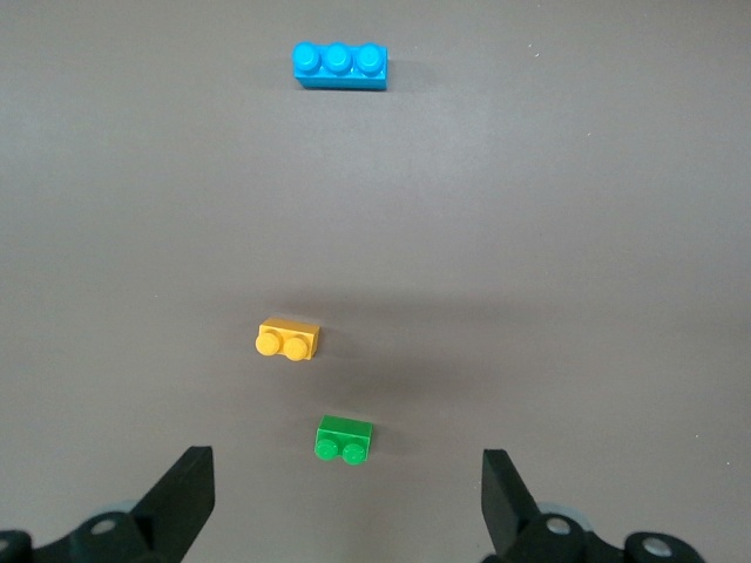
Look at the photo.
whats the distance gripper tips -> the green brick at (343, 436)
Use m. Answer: around 0.383 meters
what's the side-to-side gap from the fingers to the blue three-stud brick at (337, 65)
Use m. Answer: 0.032 meters to the left
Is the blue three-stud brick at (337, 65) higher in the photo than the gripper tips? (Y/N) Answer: Y
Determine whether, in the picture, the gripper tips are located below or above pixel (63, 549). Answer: above
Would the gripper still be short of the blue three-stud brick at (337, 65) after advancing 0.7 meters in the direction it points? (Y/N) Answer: N
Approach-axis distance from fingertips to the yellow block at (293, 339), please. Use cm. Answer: around 33.5 centimeters
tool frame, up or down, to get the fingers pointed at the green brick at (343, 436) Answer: down
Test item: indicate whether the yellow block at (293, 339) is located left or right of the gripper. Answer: left
